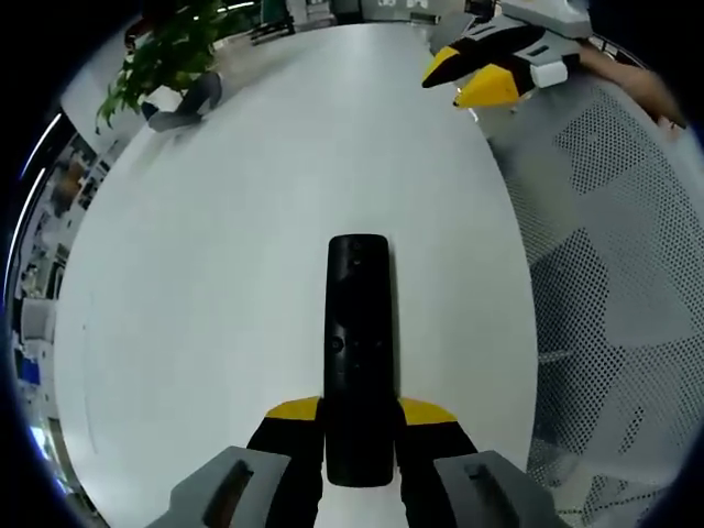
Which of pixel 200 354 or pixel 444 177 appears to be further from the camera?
pixel 444 177

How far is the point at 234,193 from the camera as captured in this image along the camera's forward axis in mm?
189

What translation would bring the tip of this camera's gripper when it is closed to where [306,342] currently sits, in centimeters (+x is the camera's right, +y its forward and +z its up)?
(-3.4, 1.4, 1.3)

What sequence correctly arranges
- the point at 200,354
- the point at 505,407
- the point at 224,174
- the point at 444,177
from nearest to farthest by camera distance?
1. the point at 505,407
2. the point at 200,354
3. the point at 444,177
4. the point at 224,174

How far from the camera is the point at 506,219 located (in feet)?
0.514

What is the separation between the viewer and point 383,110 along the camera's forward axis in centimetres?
21.5

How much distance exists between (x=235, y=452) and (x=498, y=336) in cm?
15.1

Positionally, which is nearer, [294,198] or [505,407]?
[505,407]

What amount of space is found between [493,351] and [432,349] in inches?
1.62

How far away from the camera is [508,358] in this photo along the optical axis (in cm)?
12.4

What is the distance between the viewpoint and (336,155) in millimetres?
191

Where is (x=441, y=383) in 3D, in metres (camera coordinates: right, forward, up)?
(0.046, 0.124, -0.060)

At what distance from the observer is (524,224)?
0.157 meters

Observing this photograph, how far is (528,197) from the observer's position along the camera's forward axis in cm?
16.3

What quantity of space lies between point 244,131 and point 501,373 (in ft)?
1.222

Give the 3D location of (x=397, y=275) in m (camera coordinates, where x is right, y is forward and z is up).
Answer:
(0.021, 0.148, 0.005)

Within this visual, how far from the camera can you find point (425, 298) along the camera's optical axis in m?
0.142

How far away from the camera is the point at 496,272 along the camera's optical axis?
0.471ft

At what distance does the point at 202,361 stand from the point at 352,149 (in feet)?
0.728

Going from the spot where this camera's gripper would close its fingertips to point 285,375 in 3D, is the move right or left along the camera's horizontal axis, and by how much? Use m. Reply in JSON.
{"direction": "left", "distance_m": 0.047}

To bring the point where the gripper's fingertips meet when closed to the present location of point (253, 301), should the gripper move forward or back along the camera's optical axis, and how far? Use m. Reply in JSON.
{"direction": "forward", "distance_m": 0.026}

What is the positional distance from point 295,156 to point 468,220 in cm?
16.8

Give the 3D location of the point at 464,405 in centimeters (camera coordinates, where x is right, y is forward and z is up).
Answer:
(6.1, 11.8, -7.4)

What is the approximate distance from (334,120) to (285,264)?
7.08 inches

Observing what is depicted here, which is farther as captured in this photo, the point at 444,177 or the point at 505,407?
the point at 444,177

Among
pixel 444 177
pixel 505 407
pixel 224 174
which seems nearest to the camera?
pixel 505 407

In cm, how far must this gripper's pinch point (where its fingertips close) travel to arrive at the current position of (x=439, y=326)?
5.5
